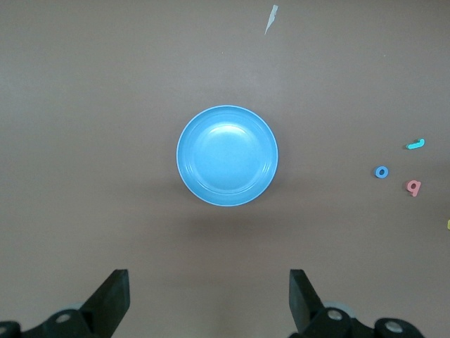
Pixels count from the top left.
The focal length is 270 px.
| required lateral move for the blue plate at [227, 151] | Right |
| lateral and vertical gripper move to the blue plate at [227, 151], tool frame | Right: 0.010 m and up: 0.070 m |
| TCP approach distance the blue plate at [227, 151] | 0.389 m |
